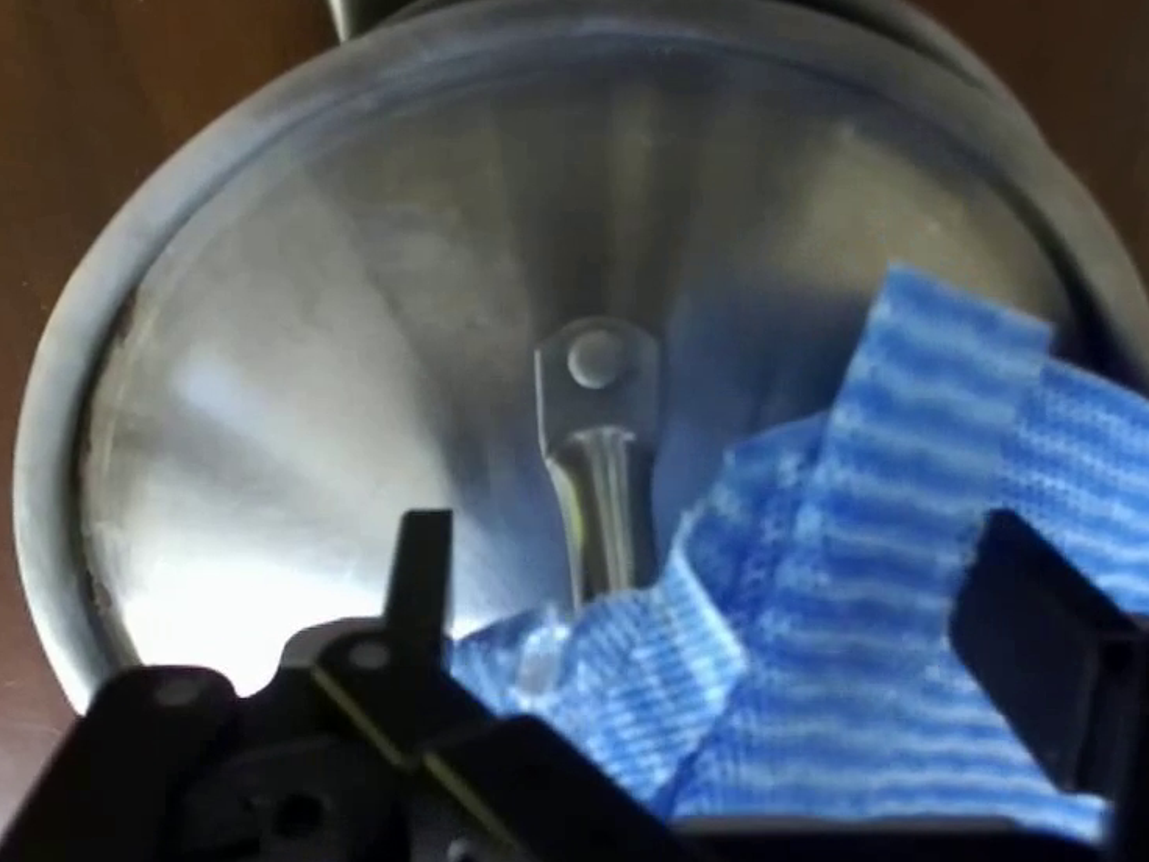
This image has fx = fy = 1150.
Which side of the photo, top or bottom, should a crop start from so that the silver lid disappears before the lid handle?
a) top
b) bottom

a)

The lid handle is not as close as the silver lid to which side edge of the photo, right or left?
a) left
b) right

a)

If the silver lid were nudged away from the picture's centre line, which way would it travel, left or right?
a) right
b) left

b)

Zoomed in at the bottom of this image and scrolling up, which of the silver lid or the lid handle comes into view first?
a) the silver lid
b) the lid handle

b)

